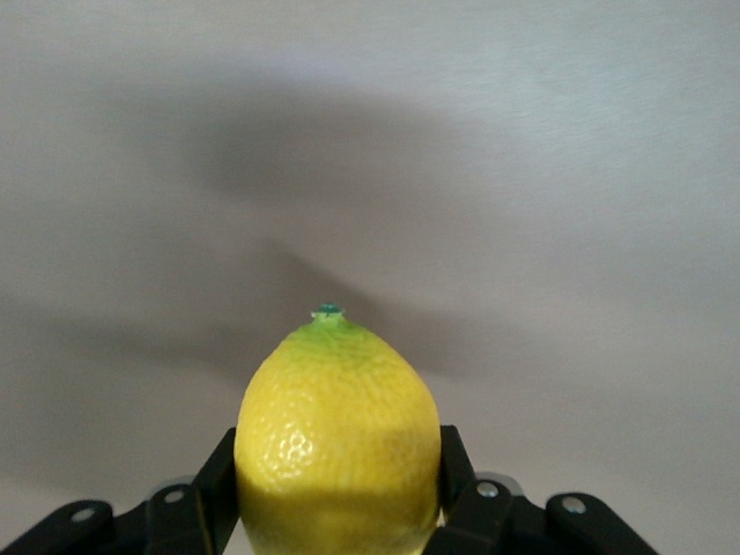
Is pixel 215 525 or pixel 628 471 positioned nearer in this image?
pixel 215 525

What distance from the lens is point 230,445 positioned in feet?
0.456

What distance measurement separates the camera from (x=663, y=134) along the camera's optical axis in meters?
0.171

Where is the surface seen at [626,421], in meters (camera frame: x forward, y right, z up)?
(0.213, 0.122, -0.068)

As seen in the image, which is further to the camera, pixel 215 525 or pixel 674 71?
pixel 674 71

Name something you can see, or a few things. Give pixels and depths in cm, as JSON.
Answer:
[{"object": "lemon", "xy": [339, 434], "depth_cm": 11.7}]

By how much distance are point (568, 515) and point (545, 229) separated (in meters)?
0.118

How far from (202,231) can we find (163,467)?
143 mm

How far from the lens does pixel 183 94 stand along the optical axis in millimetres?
183

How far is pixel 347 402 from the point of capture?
12.2 cm

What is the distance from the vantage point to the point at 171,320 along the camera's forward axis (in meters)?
0.219

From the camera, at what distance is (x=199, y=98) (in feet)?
0.600

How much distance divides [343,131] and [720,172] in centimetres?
14.9

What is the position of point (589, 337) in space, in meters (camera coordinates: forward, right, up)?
(0.201, 0.097, -0.026)

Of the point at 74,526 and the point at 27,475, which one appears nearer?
the point at 74,526

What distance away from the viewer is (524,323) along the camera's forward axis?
0.201m

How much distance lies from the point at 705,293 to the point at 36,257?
307mm

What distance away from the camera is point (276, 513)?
0.381 feet
